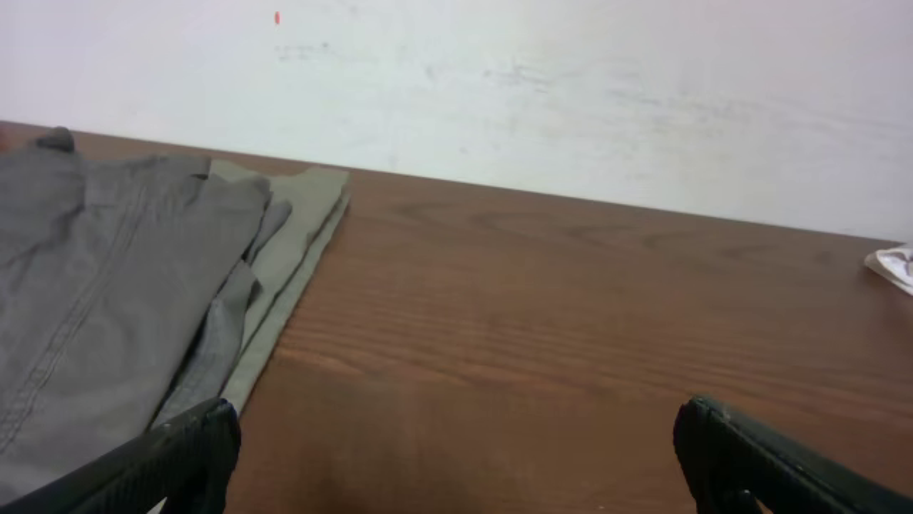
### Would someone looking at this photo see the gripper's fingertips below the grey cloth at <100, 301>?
Yes.

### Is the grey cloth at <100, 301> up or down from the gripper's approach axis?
The gripper should go down.

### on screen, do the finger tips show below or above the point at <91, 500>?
In the image, the finger tips are above the point at <91, 500>.

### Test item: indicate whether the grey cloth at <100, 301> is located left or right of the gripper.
Easy: left.

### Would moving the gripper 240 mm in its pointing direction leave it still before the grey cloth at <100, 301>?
no

